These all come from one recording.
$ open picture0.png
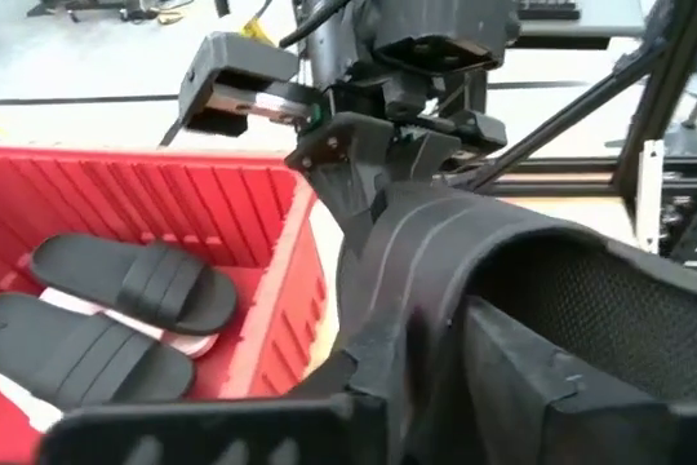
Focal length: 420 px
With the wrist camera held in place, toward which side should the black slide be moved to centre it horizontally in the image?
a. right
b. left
a
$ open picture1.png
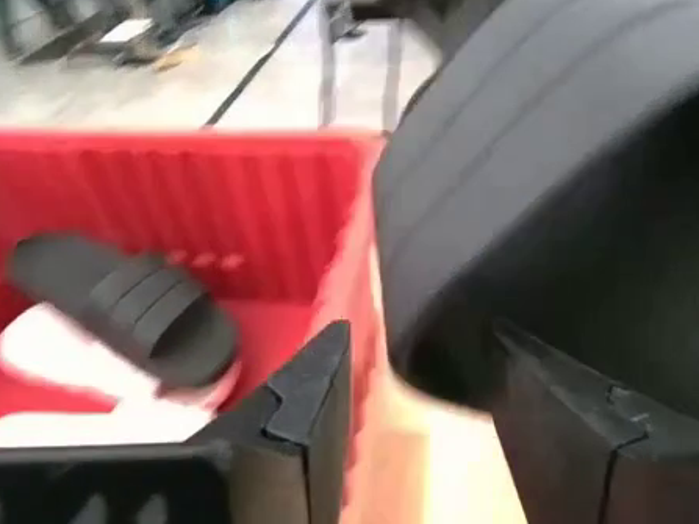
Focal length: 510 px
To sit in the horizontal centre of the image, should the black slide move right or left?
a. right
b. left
a
